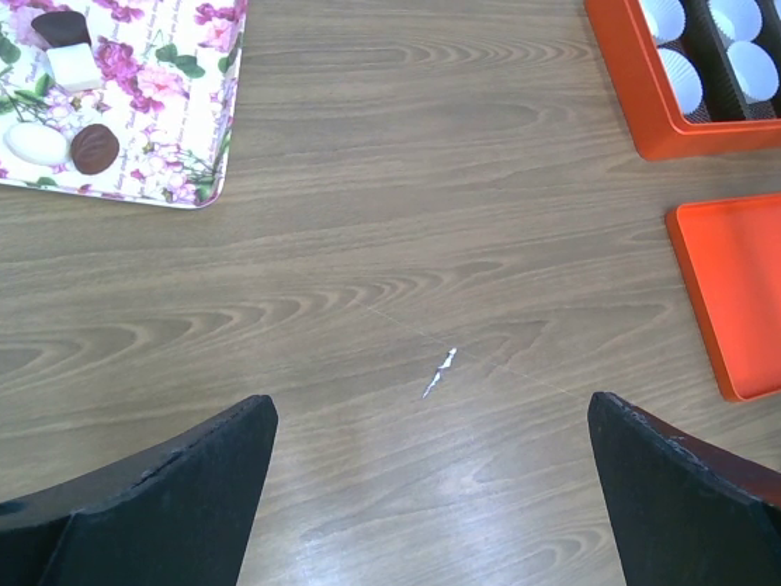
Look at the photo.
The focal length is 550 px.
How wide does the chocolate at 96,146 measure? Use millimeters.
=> ~35 millimeters
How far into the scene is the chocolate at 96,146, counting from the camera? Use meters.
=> ~0.383 meters
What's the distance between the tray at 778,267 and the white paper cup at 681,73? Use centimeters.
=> ~22.5 centimeters
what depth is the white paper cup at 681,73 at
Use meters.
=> ~0.549 meters
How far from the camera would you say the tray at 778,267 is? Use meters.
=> ~0.576 meters
